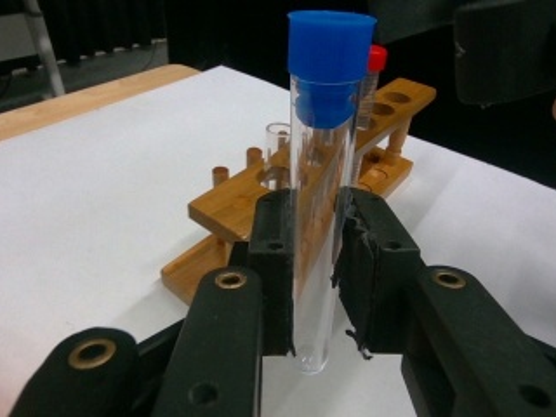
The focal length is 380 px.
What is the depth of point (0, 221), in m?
0.272
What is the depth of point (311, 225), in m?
0.081
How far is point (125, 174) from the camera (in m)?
0.328
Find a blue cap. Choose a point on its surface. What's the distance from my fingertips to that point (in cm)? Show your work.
Where the fingertips would meet: pixel (313, 234), depth ≈ 11.4 cm
Blue cap: pixel (330, 35), depth ≈ 5.6 cm
Forward = object depth - fingertip depth = 5.6 - 11.4 = -5.8 cm
Right of the fingertips ≈ -0.2 cm
Down from the fingertips ≈ -3.3 cm
Straight-line distance = √(forward² + right² + down²) = √((-5.8)² + (-0.2)² + (-3.3)²) = 6.7 cm
